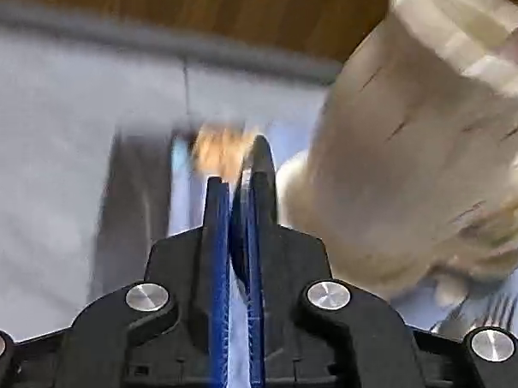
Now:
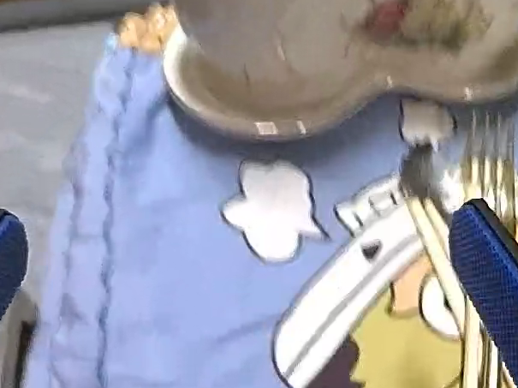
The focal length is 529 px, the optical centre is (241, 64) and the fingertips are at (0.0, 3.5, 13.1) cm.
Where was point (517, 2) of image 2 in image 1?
out of view
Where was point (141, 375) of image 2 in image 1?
out of view
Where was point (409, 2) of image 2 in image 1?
[491, 217]
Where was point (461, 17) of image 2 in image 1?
[515, 229]
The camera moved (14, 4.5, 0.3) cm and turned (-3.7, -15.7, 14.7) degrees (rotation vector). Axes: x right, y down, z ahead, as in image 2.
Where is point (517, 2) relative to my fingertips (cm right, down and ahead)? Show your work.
Same point in image 1: out of view, so can't triangulate
Depth ≈ 19.5 cm
Right of the camera ≈ 11.4 cm
Down from the camera ≈ -2.5 cm
Offset = (right, down, depth) − fingertips = (11.4, -2.5, 19.5) − (0.0, 3.5, 13.1) = (11.4, -6.0, 6.4) cm
Between the fingers? no
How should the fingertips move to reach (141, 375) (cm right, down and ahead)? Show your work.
Same point in image 1: out of view, so can't triangulate
Depth ≈ 15.1 cm
Right of the camera ≈ -3.3 cm
Down from the camera ≈ 10.3 cm
Offset = (right, down, depth) − fingertips = (-3.3, 10.3, 15.1) − (0.0, 3.5, 13.1) = (-3.3, 6.8, 2.0) cm
Between the fingers? no
